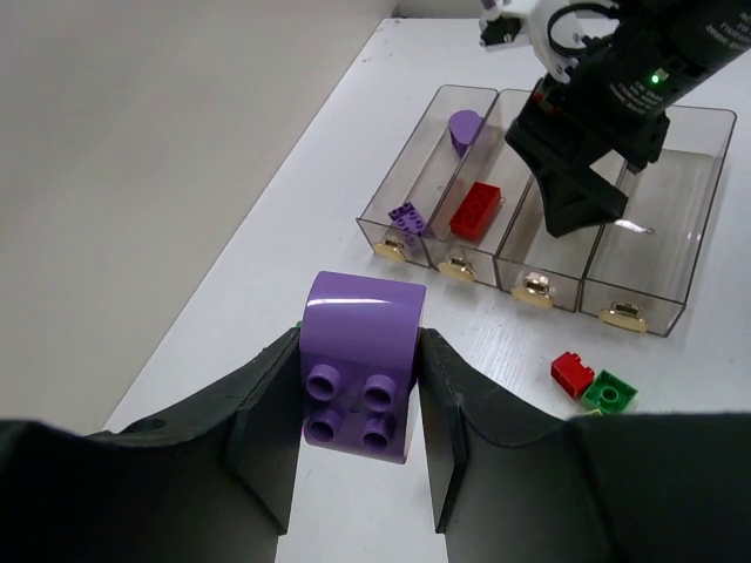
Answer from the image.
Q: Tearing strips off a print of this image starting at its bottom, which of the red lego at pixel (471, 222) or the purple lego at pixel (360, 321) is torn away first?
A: the purple lego
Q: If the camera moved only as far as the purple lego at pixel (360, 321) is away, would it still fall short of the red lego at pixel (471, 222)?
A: yes
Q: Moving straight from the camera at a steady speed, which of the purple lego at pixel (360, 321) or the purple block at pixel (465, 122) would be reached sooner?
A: the purple lego
